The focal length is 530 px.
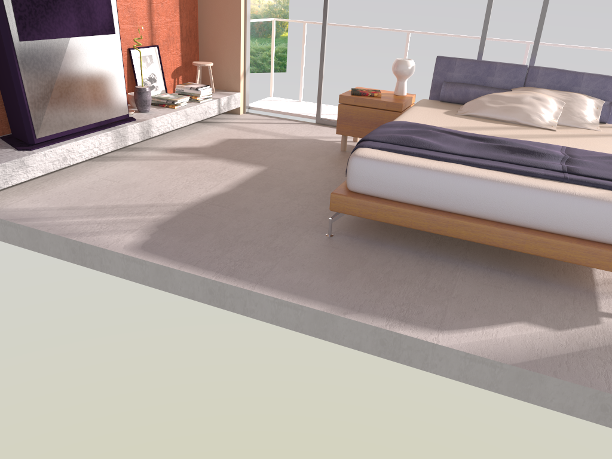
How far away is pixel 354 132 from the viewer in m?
5.19

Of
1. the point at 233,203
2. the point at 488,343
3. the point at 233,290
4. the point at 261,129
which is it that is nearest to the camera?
the point at 488,343

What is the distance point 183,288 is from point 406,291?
127 cm

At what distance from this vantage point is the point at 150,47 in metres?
5.62

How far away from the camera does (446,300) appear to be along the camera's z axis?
289 centimetres

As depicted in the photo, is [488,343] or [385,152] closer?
[488,343]

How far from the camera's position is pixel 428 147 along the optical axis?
346 cm

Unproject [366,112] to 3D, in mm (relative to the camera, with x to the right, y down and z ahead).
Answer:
(574, -1121, 5061)

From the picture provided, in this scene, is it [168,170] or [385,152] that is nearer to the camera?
[385,152]

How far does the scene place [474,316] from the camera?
276cm

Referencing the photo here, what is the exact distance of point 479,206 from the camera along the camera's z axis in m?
3.10

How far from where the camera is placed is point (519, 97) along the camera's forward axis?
14.6 feet

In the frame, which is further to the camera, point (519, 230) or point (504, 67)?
point (504, 67)

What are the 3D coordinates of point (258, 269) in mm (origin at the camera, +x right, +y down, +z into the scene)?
(-276, 231, 3075)

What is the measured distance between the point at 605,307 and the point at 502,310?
0.61 meters

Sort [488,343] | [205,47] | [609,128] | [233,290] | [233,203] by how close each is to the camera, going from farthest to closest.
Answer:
[205,47] → [609,128] → [233,203] → [233,290] → [488,343]

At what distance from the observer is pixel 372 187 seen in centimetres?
333

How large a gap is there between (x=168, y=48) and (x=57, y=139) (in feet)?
7.21

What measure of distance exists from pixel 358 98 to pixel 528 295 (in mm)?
2723

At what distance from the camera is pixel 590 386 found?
91.0 inches

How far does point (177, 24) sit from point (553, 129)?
162 inches

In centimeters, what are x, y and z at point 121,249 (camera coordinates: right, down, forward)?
(-111, 12, 320)

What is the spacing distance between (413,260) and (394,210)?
0.34 m
